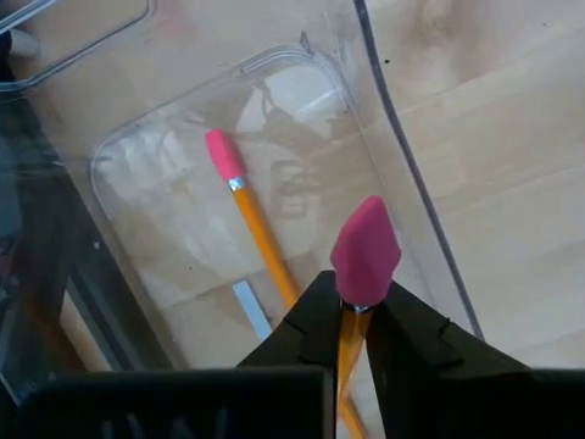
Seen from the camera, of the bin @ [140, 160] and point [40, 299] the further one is the bin @ [140, 160].
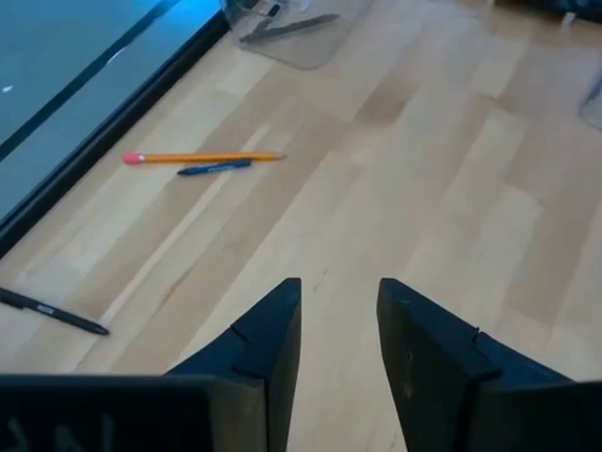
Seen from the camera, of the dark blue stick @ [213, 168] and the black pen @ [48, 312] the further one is the dark blue stick.
